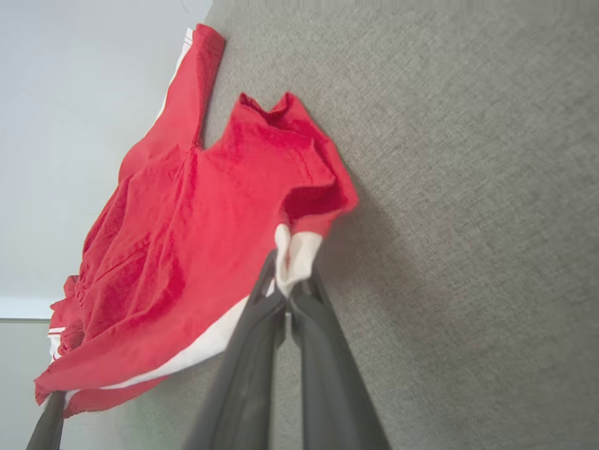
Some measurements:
Prompt: If I'm looking through this camera, how far away is the spot at pixel column 132, row 62, in cm? Reply in plain English.
Response: It's 57.1 cm away.

Prompt: Depth reading at the spot at pixel column 413, row 229, in cm? Reply in plain English.
Response: Roughly 12.8 cm.

Prompt: Depth of the spot at pixel column 442, row 129 from the viewer, in cm? Reply in plain English.
Response: The camera is 12.5 cm from the spot at pixel column 442, row 129.

Prompt: what's the real distance the spot at pixel column 413, row 229 to the spot at pixel column 354, row 83
Measure in cm. Reply in plain English.
Response: The distance is about 8.3 cm.

Prompt: Find the distance between the spot at pixel column 471, row 247 and the camera. Measure in cm. Reply in plain English.
Response: Roughly 11.2 cm from the viewpoint.

Prompt: What is the distance between the camera and the spot at pixel column 354, row 83, in cm? Reply in plain English.
Response: Close to 16.1 cm.

